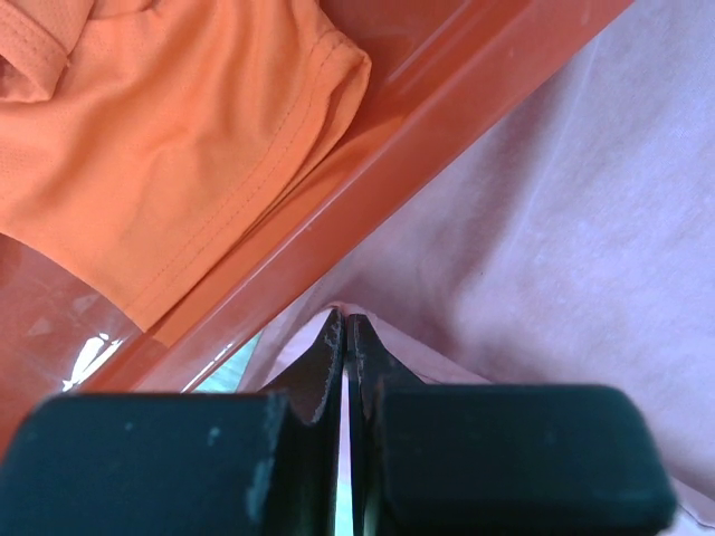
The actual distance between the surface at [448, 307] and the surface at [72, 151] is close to 16.2 centimetres.
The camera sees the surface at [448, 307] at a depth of 19.5 centimetres.
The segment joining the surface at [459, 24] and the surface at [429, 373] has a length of 13.9 centimetres.
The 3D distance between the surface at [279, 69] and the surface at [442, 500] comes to 14.8 centimetres.
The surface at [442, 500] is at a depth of 3.0 centimetres.
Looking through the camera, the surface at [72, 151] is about 16.0 centimetres away.
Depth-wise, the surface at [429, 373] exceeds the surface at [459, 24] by 5.1 centimetres.
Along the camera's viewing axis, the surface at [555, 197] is 17.3 centimetres out.
